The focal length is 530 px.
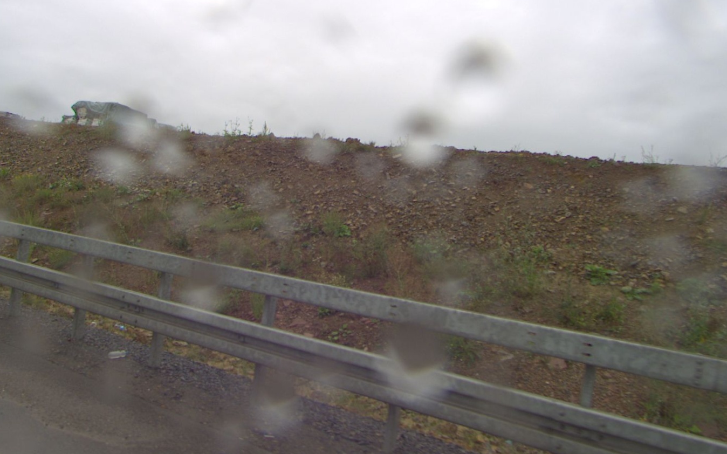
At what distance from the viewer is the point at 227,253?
11.6 metres

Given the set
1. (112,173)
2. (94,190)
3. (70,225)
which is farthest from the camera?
(112,173)

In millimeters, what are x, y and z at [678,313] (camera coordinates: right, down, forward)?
(4762, 1273, 8652)

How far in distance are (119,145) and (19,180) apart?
12.0 ft

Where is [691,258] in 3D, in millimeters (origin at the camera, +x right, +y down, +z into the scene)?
(5669, 526, 9925)

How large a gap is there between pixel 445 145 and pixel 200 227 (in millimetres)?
7017

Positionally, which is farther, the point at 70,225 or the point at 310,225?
the point at 70,225

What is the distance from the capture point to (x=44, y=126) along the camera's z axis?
2336 cm

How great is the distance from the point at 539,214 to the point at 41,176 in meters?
15.8

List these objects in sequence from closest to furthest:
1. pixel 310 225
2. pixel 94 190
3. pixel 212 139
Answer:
pixel 310 225 < pixel 94 190 < pixel 212 139

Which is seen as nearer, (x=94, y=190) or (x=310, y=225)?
(x=310, y=225)

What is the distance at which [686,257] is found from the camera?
9932 millimetres

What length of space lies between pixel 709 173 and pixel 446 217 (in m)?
5.60

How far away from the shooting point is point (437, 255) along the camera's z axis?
10683mm

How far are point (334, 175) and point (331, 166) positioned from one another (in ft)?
2.01

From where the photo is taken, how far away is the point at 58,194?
48.6 feet

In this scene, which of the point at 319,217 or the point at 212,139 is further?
the point at 212,139

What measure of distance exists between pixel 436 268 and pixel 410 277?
0.56m

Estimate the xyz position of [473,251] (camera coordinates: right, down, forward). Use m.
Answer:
(2.18, 0.48, 10.94)

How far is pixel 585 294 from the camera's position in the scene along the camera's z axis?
9181 mm

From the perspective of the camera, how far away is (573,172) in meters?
13.0

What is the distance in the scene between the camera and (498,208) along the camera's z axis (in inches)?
470

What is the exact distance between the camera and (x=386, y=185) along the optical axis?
44.9 ft
